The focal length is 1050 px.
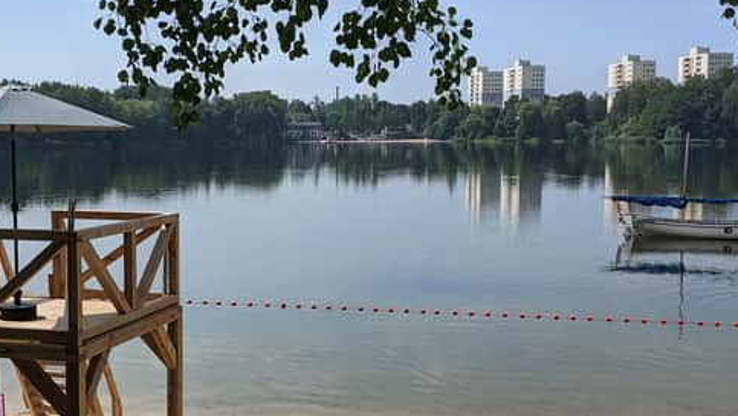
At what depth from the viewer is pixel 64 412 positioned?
9.16 meters

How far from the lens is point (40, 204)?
66.2m

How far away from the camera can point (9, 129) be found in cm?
1021

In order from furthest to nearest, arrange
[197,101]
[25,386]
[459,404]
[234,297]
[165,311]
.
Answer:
1. [234,297]
2. [459,404]
3. [25,386]
4. [165,311]
5. [197,101]

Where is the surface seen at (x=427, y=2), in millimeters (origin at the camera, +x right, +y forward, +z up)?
(338, 6331, 1221)

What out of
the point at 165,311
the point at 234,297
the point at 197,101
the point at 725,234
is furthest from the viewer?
the point at 725,234

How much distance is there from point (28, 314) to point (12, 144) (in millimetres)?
1989

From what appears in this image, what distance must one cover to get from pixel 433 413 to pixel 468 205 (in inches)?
2016

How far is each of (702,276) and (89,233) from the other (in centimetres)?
3602

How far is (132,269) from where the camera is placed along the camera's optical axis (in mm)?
10408

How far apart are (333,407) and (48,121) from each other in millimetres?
11651

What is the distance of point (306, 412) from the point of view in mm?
20059

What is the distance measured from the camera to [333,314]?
30905 millimetres

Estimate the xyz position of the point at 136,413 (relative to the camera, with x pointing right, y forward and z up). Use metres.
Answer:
(-4.34, 19.19, -3.85)

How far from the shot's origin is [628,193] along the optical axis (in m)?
79.8

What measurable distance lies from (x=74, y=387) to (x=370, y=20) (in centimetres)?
474

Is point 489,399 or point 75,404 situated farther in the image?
point 489,399

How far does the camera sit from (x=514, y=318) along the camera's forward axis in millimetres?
30346

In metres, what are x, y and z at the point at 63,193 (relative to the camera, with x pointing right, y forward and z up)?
(-22.75, 76.33, 1.11)

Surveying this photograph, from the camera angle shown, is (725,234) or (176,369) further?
(725,234)

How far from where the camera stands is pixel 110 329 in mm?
9714

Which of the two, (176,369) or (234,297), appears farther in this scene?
(234,297)

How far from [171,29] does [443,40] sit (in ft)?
5.46
